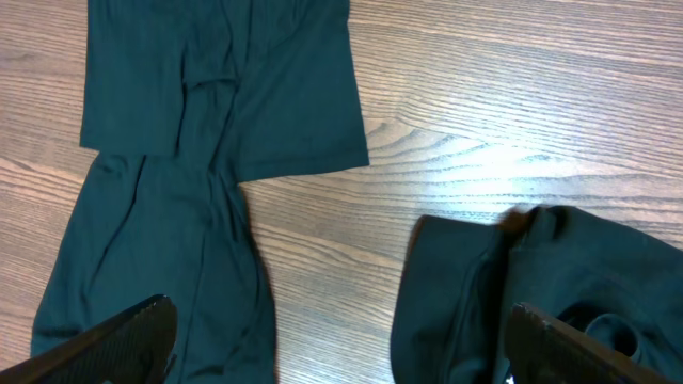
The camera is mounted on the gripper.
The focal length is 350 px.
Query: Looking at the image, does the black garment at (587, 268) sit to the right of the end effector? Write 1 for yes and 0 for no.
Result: 1
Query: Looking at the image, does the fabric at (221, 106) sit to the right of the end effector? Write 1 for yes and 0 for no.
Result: 0
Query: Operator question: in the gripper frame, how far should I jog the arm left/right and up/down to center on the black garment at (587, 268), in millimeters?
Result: Right: 203 mm, then down: 109 mm.
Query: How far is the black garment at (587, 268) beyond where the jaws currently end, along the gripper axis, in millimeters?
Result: Approx. 158 mm.
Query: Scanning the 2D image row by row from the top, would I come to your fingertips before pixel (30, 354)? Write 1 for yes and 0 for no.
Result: 1.
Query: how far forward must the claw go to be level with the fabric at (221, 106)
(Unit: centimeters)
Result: Roughly 26.5 cm.
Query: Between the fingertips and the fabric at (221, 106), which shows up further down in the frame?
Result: The fingertips.
